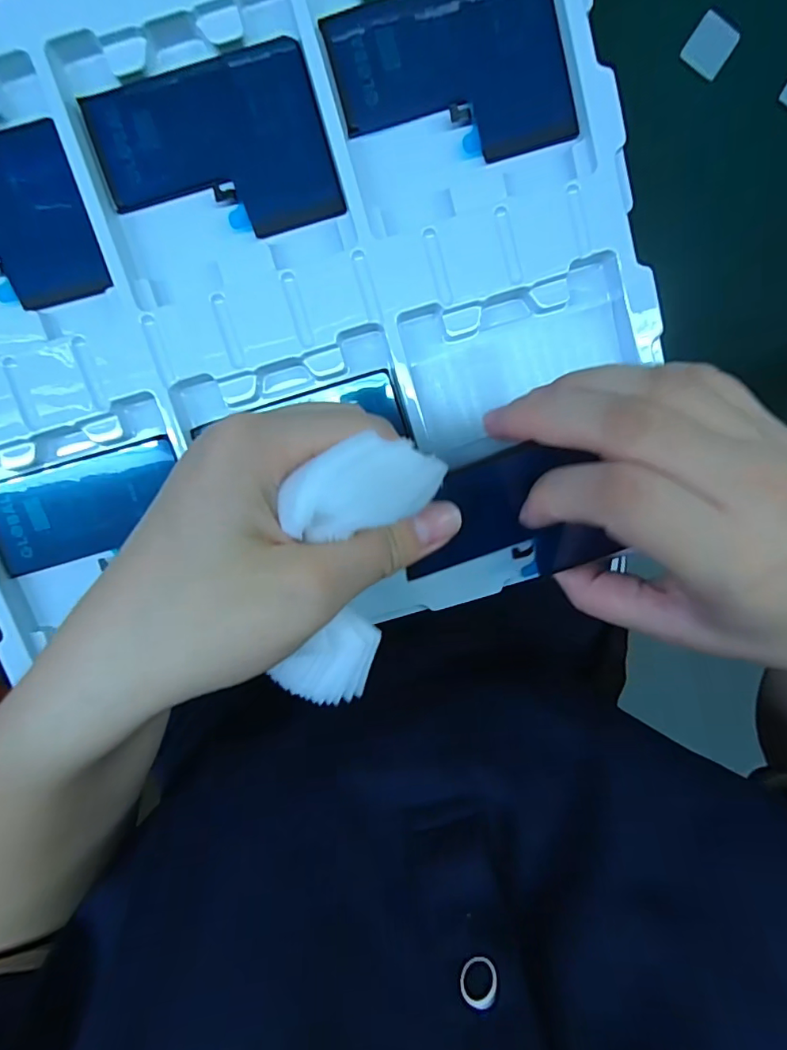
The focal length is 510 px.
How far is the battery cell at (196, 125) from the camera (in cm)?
20.5
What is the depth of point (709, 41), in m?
0.242
